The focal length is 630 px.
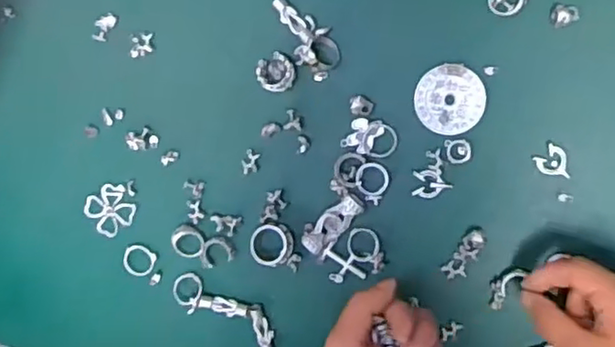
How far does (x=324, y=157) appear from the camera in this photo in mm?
411

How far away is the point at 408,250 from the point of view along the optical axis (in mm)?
405

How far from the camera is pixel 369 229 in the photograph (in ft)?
1.346

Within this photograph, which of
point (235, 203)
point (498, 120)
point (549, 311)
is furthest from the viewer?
point (235, 203)

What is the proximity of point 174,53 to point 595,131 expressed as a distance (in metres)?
0.272

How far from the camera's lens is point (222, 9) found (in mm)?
410

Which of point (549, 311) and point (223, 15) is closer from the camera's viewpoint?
point (549, 311)

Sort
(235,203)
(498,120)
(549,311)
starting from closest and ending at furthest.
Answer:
1. (549,311)
2. (498,120)
3. (235,203)

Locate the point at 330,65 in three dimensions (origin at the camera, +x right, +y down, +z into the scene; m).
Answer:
(0.015, -0.068, 0.400)

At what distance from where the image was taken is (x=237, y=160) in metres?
0.423

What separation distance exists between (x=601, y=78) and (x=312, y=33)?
17.7 cm

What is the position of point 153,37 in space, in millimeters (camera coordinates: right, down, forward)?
(-103, -91, 427)

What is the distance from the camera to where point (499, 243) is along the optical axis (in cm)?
39.5

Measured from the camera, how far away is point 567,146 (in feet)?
1.237

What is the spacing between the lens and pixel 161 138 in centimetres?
43.6

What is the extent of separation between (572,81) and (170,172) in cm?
26.4

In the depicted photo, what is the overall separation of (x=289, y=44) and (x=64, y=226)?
0.672ft

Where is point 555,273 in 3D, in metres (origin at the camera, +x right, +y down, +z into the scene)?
(0.140, 0.056, 0.355)

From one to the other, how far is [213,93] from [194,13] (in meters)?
0.054

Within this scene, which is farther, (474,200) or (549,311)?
(474,200)

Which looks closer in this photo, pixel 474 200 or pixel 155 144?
pixel 474 200

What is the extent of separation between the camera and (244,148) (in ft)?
1.379

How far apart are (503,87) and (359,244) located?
13.5 centimetres
